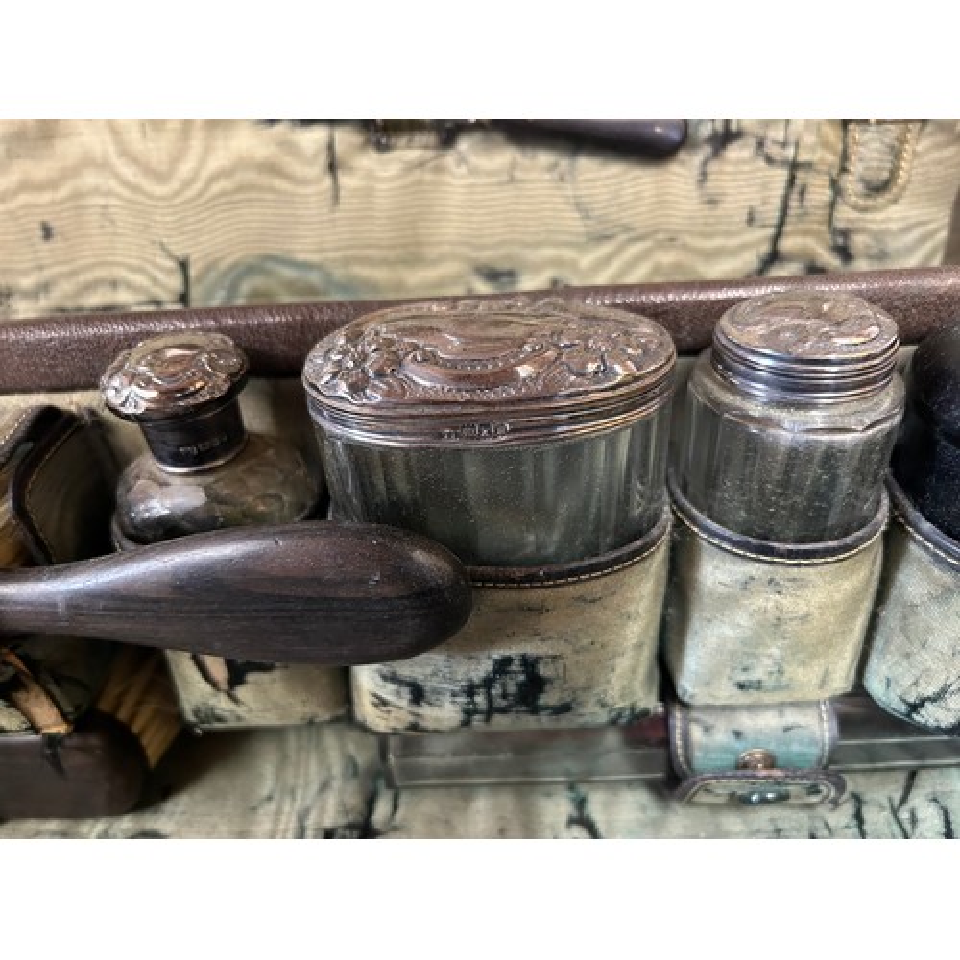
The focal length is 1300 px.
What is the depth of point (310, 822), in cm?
35.7
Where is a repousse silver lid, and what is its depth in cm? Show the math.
Location: (488, 373)
Edge pixels: (304, 384), (672, 365)
Span in pixels = √((672 - 304)² + (384 - 365)²) = 368 px
Physical span ≈ 8.1 cm
Distance = focal length · physical span / span in pixels = 1300 · 8.1 / 368 = 28.6 cm
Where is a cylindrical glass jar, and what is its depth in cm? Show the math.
Location: (496, 425)
Edge pixels: (312, 409), (665, 440)
Span in pixels = √((665 - 312)² + (440 - 409)²) = 354 px
Physical span ≈ 8.0 cm
Distance = focal length · physical span / span in pixels = 1300 · 8.0 / 354 = 29.4 cm
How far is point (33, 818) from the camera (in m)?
0.35
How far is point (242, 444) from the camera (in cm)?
32.2
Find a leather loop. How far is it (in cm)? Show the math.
Location: (765, 788)
Edge pixels: (674, 792), (845, 786)
Span in pixels = √((845 - 674)² + (792 - 786)²) = 171 px
Physical span ≈ 4.6 cm
Distance = focal length · physical span / span in pixels = 1300 · 4.6 / 171 = 35.0 cm
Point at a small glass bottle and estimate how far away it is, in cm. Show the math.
Location: (792, 417)
Edge pixels: (747, 536), (840, 296)
Span in pixels = √((840 - 747)² + (536 - 296)²) = 257 px
Physical span ≈ 6.0 cm
Distance = focal length · physical span / span in pixels = 1300 · 6.0 / 257 = 30.4 cm
